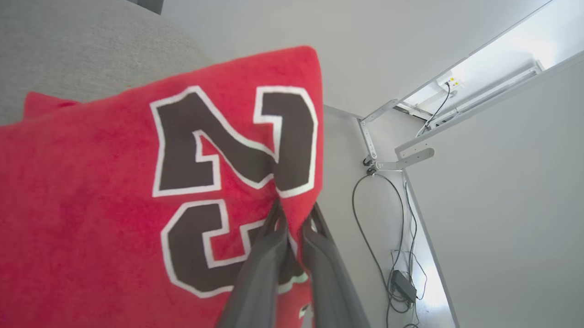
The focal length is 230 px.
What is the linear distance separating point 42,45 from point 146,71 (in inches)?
3.44

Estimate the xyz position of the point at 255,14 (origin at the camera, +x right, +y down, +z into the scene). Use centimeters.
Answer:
(-8.9, -36.6, 54.4)

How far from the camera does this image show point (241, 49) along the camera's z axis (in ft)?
2.08

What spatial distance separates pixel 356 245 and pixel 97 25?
859 mm

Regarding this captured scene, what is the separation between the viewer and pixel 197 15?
51.8cm

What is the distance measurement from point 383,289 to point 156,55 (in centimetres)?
93.4

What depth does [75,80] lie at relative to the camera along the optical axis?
0.648 ft

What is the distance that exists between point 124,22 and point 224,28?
13.91 inches

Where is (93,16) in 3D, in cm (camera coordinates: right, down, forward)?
(-21.9, -16.4, 23.5)

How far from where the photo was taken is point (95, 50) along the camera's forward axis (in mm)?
220

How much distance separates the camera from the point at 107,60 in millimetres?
224

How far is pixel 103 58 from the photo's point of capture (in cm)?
22.2

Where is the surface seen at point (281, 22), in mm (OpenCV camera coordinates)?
(-28, -362, 571)

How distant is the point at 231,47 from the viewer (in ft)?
2.04

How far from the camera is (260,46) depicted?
24.85 inches

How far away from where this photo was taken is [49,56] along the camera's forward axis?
19.0 centimetres

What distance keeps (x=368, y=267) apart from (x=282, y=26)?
2.695 ft
